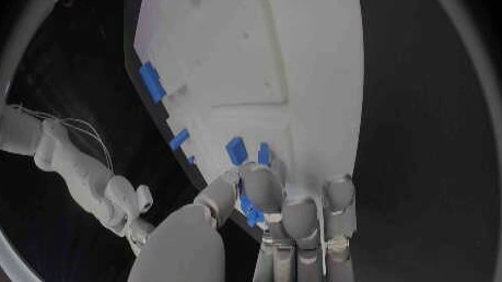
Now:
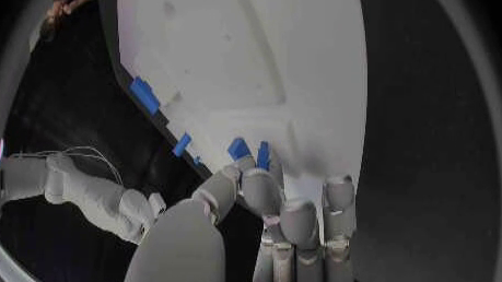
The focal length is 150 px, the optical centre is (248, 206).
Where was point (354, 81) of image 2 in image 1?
[353, 90]
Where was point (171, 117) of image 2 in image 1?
[172, 110]
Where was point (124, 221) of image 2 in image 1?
[107, 206]
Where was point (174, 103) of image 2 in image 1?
[178, 95]
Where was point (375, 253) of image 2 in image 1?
[360, 271]
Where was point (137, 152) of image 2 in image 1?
[131, 142]
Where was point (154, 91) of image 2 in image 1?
[161, 80]
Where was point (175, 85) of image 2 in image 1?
[184, 76]
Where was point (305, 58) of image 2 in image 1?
[312, 65]
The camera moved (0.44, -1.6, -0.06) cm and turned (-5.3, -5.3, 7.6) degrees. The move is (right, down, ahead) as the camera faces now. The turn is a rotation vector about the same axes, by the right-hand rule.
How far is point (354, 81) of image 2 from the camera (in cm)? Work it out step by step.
In image 1: (353, 90)
Lens distortion: too large to triangulate
Depth by eye ~ 5.2 cm
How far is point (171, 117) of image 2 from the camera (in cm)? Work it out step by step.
In image 1: (172, 110)
Lens distortion: too large to triangulate
Depth by eye ~ 26.5 cm
